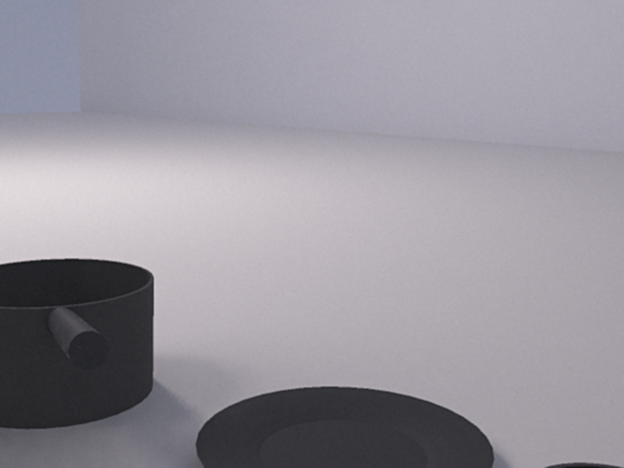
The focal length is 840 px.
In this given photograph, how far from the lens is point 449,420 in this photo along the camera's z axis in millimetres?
633

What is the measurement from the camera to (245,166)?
7.868ft

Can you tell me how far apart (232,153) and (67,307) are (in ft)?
7.15

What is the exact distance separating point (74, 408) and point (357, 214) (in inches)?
40.41

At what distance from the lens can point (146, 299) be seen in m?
0.68

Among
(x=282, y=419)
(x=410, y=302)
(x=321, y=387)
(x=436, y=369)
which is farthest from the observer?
(x=410, y=302)

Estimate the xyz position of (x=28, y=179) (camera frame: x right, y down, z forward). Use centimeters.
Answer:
(-69.8, -13.4, 205.1)

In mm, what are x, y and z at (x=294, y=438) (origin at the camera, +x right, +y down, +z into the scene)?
(-13, 149, 616)

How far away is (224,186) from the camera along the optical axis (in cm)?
198.6

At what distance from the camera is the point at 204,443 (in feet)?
1.91

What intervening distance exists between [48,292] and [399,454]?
36.8 centimetres

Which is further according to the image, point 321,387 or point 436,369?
point 436,369

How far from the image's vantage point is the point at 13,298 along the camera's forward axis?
0.76 metres

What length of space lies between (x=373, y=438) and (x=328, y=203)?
114.4 centimetres

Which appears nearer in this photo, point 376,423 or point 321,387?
point 376,423

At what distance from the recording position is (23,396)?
0.62 metres

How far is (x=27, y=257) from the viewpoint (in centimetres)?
120.3
